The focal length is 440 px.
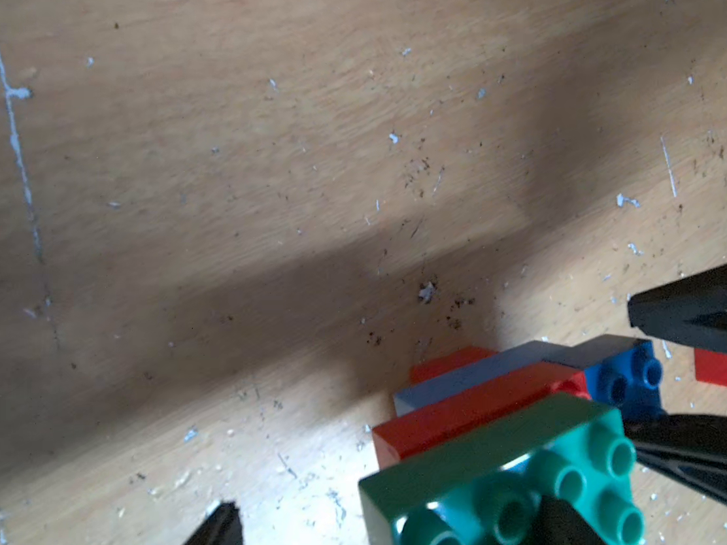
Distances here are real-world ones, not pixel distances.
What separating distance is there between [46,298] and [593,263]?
0.707 ft

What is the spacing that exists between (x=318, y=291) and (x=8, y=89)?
0.102 m

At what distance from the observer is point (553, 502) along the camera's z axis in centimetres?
8.4

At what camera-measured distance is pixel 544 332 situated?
0.196 m

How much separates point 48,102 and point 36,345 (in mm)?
64

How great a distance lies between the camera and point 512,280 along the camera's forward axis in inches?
7.45

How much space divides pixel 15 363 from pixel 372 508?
0.348 ft

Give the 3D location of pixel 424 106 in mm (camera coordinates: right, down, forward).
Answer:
(25, -61, 173)

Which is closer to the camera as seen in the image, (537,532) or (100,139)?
(537,532)

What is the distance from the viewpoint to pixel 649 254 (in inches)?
8.72

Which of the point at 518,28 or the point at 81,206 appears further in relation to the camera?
the point at 518,28

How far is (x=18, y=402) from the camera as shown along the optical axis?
0.126 m

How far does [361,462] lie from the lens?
0.536 feet

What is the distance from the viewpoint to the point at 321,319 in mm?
158

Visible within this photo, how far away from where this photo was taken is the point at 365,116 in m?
0.163

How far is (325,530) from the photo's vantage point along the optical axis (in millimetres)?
159

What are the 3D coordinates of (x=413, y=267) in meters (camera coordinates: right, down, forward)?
(0.020, -0.002, 0.171)

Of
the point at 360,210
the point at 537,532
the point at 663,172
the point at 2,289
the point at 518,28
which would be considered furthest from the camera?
the point at 663,172

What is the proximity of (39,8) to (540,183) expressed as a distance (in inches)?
7.31

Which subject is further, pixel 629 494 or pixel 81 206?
pixel 81 206

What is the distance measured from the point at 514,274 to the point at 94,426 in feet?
0.527

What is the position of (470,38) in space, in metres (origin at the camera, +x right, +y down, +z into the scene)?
(0.045, -0.091, 0.180)

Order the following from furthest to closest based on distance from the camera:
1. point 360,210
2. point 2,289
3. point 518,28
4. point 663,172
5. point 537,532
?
point 663,172 > point 518,28 > point 360,210 > point 2,289 > point 537,532
